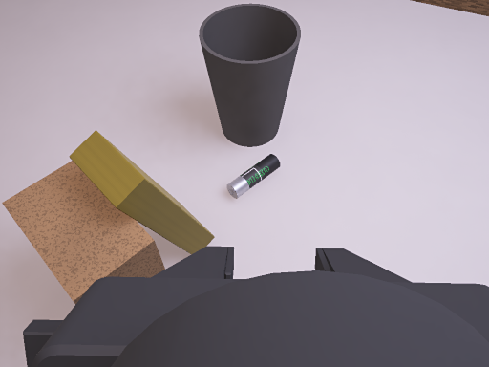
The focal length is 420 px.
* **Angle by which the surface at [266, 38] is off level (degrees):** 83 degrees
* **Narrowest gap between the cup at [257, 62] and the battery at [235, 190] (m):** 0.019 m
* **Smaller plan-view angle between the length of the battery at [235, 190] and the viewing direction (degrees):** 49 degrees
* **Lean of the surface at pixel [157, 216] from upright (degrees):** 0 degrees
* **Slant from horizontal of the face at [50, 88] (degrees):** 0 degrees
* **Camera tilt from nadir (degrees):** 37 degrees
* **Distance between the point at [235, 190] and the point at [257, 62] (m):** 0.103 m
